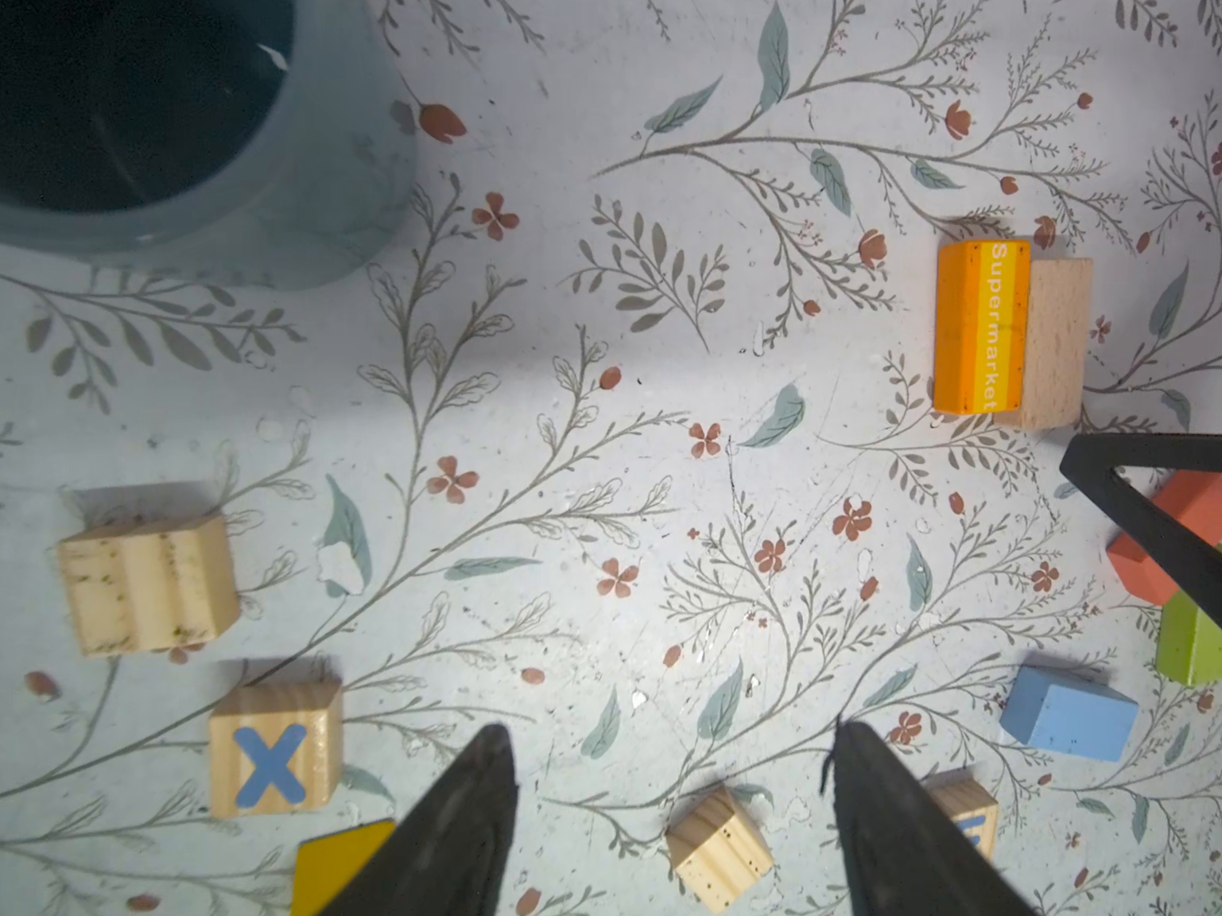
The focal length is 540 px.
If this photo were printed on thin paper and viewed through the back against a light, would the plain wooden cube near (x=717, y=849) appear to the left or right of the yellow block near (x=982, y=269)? Right.
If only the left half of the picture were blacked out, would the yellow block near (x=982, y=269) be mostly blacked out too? No.
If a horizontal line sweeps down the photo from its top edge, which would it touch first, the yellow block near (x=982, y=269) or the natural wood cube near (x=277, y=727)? The yellow block.
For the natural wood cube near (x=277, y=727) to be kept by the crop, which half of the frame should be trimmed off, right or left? Right.
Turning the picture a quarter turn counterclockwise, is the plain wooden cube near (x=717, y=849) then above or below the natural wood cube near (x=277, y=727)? Above.
